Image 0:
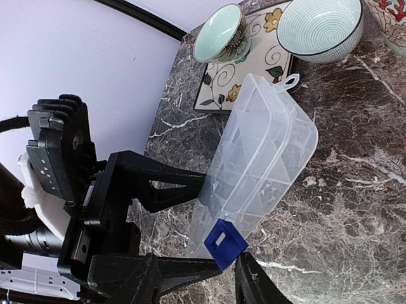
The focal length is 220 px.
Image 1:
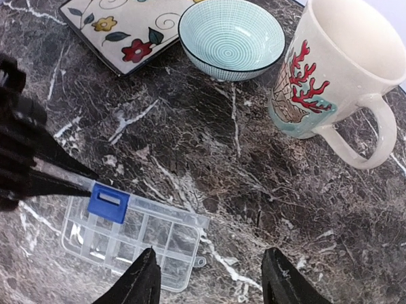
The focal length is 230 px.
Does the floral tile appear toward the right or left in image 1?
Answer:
left
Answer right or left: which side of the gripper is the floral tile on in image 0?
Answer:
right
